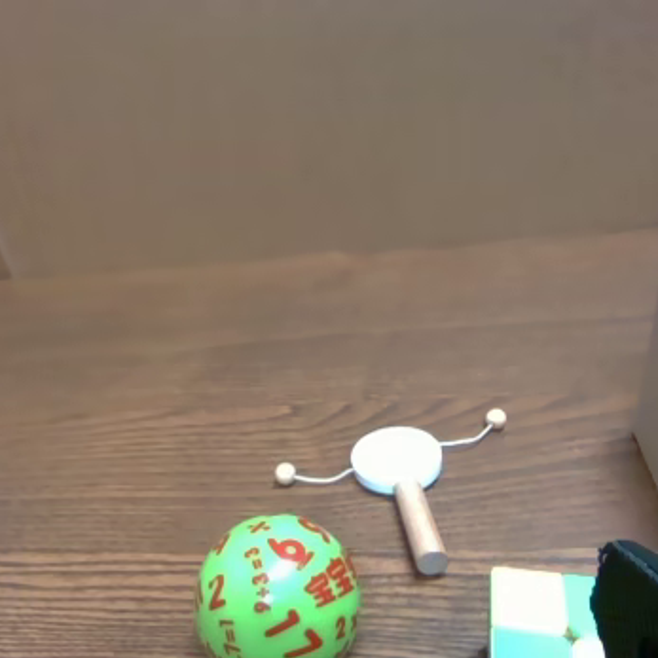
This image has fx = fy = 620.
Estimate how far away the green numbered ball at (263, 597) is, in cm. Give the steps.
Physical size ≈ 6.1 cm
Edges: (196, 597), (359, 597)
Size in pixels = 359 - 196 = 163 px
Distance = focal length · physical size / size in pixels = 620 · 6.1 / 163 = 23.2 cm
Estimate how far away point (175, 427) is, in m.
0.407
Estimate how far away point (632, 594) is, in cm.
8.5
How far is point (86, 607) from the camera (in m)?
0.296
